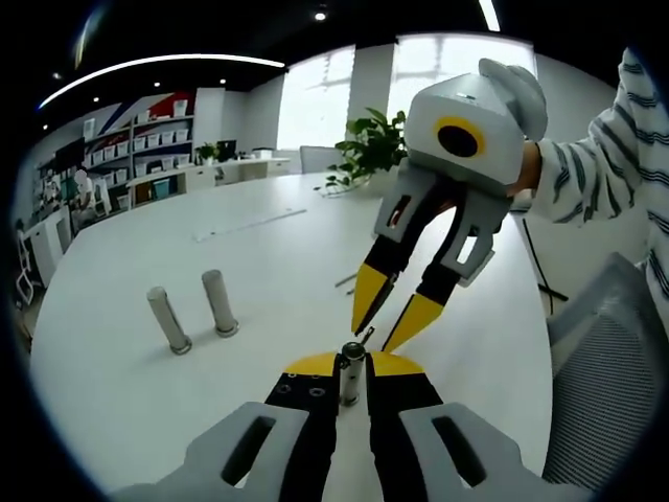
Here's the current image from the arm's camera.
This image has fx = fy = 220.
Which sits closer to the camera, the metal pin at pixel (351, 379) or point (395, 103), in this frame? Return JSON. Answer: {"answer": "metal pin at pixel (351, 379)"}
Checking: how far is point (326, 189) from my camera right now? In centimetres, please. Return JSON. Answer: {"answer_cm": 83.8}
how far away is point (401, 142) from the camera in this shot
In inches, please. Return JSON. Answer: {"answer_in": 29.6}
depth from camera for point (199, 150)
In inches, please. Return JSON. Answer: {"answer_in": 92.2}
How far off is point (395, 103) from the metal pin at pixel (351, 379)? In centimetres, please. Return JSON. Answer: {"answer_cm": 288.9}
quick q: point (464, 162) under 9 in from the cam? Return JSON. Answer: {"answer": true}
